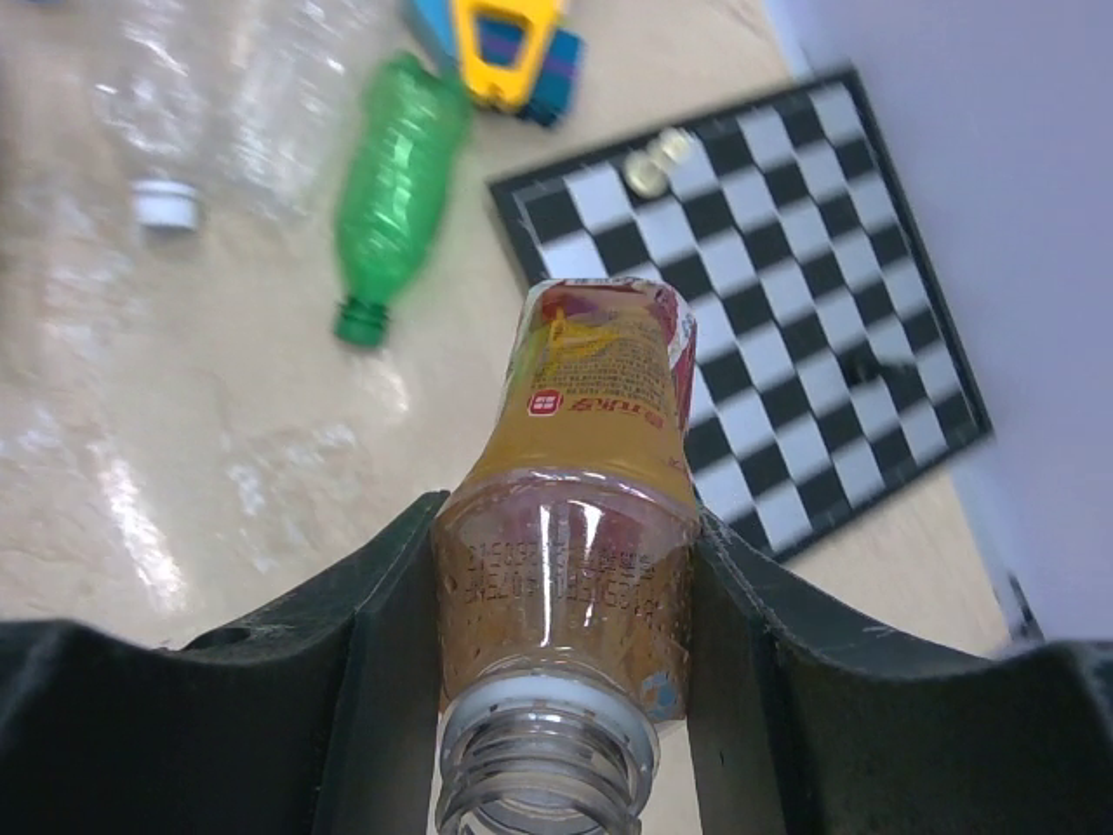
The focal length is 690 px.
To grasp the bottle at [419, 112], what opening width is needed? Maybe 5.5 centimetres.
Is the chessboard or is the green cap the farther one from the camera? The chessboard is the more distant one.
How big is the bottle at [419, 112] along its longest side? Approximately 15.4 centimetres.
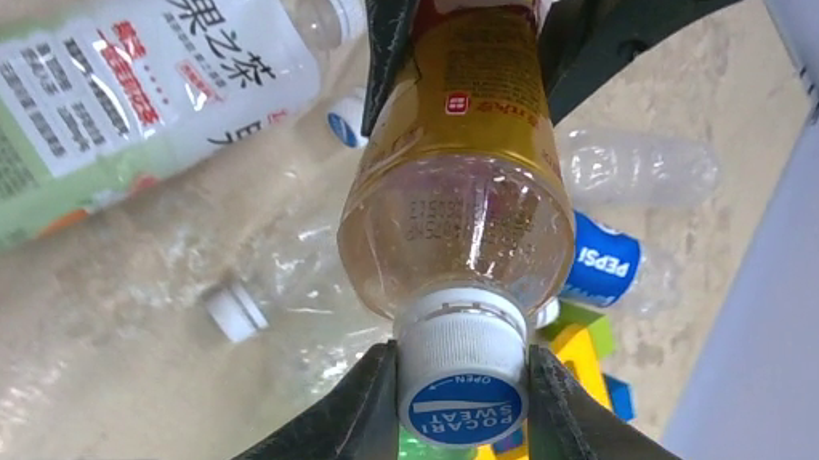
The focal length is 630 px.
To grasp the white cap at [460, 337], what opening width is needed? Maybe 2.7 centimetres.
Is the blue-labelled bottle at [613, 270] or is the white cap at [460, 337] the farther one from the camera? The blue-labelled bottle is the more distant one.
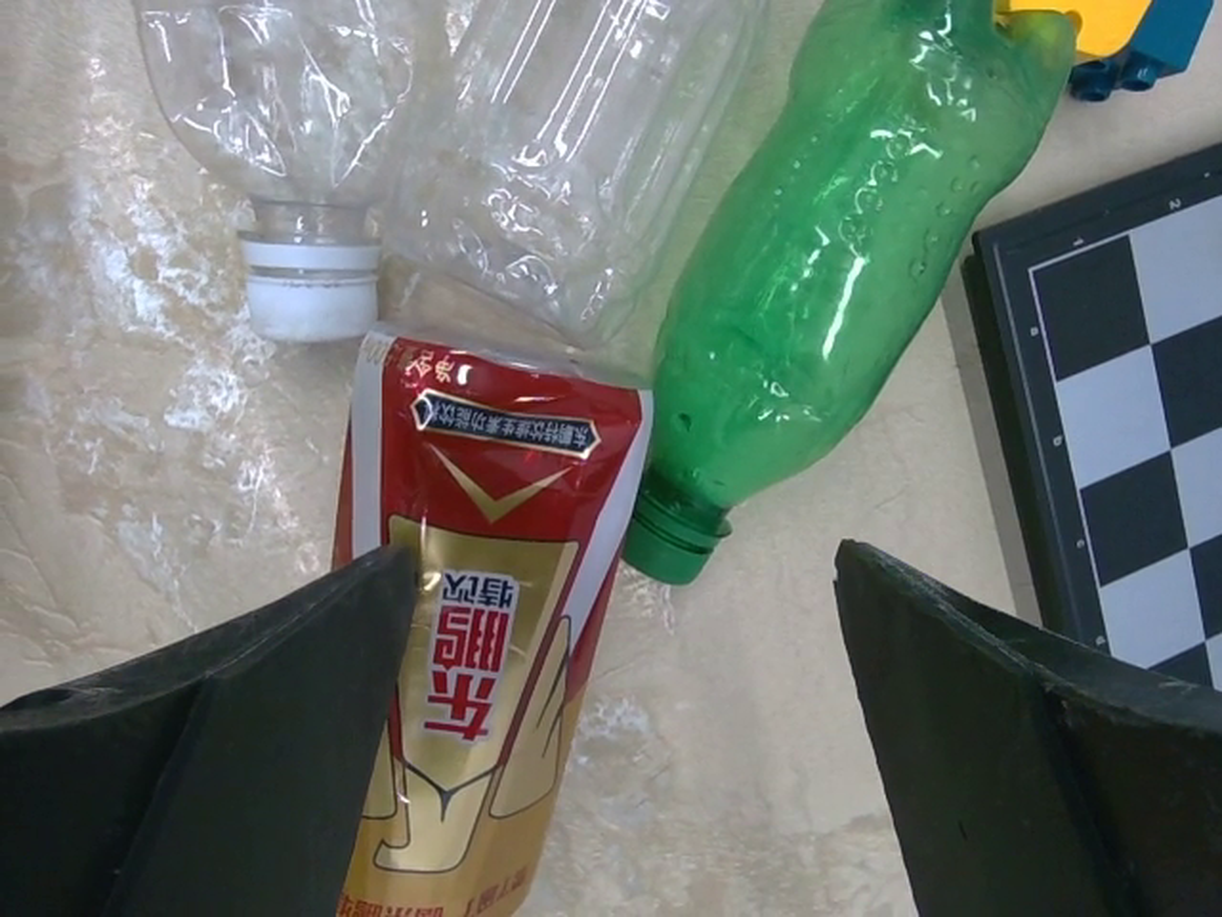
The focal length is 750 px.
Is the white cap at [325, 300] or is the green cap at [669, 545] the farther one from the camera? The green cap is the more distant one.
